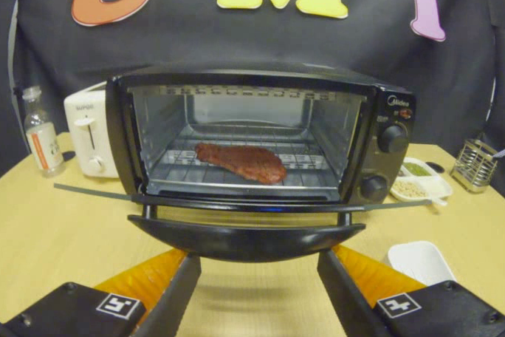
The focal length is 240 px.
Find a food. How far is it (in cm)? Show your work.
Pixel: (241, 161)
Edge pixels: (196, 149), (287, 171)
Size in the image = √((287 − 196)² + (171 − 149)²) = 94 px
Actual size ≈ 12.7 cm
Distance = focal length × actual size ÷ size in the image = 240 × 12.7 ÷ 94 = 32.4 cm
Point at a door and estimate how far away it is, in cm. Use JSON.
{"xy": [246, 238], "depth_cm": 10.7}
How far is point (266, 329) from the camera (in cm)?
15.2
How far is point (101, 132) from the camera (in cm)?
29.1
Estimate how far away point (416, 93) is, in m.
0.60
